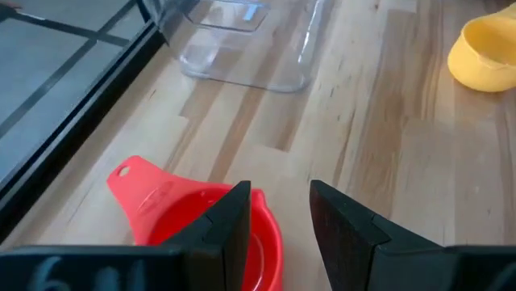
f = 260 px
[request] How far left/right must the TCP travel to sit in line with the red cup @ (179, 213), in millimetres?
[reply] left: 60 millimetres
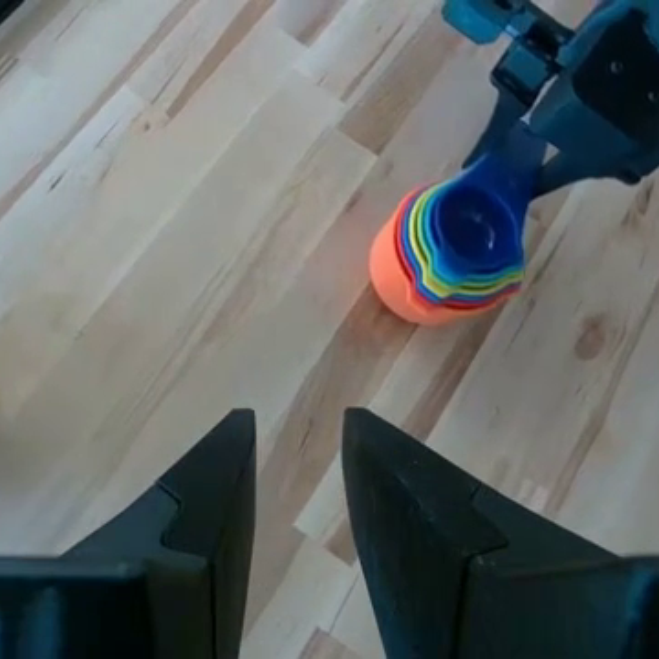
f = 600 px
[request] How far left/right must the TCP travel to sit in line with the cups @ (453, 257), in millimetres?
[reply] right: 107 millimetres
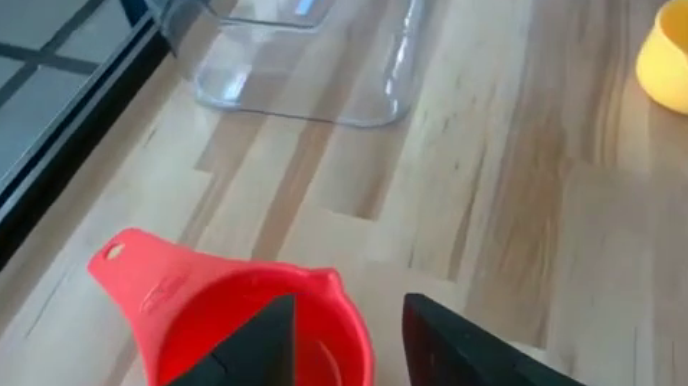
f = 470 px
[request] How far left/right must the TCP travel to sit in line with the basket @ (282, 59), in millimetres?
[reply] left: 32 millimetres
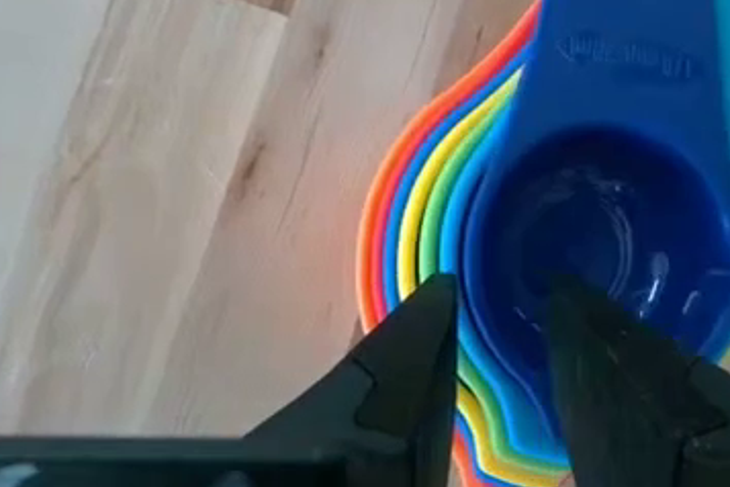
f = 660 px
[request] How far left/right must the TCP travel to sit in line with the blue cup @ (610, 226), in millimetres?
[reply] right: 23 millimetres
